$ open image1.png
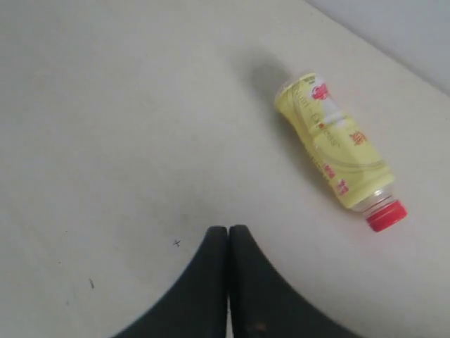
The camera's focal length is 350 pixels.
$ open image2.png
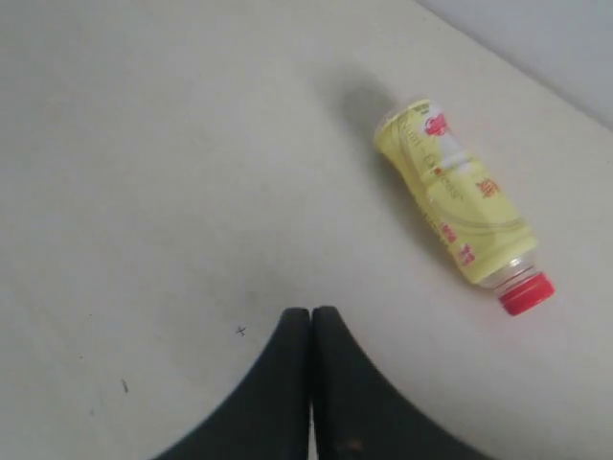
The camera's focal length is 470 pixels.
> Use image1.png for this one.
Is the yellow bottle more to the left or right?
right
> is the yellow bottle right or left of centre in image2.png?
right
